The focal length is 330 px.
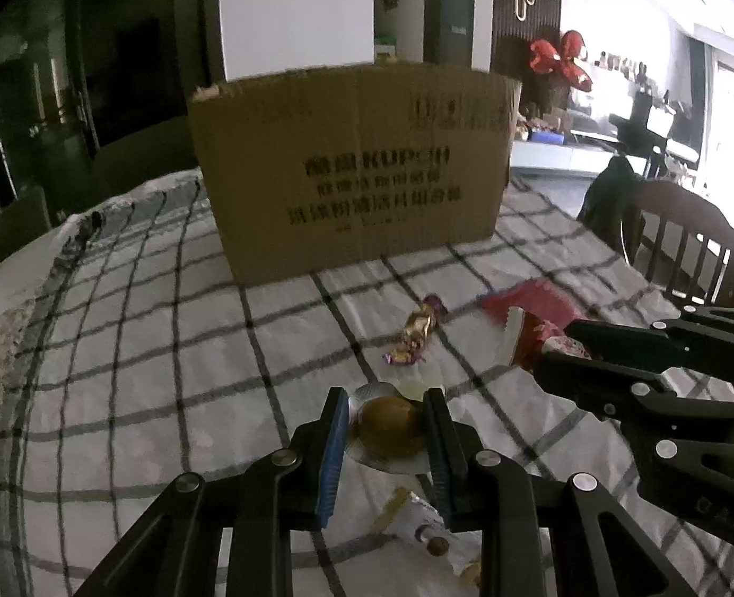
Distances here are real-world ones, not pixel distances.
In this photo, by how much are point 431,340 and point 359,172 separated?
0.121m

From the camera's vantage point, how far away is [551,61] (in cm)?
165.9

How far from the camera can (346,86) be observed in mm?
164

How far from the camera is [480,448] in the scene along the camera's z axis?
82 mm

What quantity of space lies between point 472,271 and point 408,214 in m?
0.069

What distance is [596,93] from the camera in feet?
6.463

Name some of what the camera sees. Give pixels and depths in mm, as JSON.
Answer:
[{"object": "checked tablecloth", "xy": [140, 358], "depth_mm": 197}, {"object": "gold-and-purple candy", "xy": [416, 334], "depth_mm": 186}, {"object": "small wrapped snack", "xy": [431, 530], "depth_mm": 111}, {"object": "open cardboard box", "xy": [352, 188], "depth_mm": 214}]

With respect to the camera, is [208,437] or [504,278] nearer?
[208,437]

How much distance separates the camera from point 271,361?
7.67 inches

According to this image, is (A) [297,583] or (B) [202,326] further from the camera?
(B) [202,326]

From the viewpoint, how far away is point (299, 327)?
8.44 inches

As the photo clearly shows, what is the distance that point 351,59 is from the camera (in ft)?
3.477

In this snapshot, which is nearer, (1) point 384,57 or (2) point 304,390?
(2) point 304,390

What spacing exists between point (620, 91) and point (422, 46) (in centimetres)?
207.1

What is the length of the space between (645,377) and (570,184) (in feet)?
9.496

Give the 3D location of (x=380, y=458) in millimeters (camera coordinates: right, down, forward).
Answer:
(5, 64, 120)

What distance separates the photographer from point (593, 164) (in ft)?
6.929

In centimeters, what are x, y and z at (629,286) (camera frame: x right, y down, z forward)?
(23.9, -1.4, 22.8)
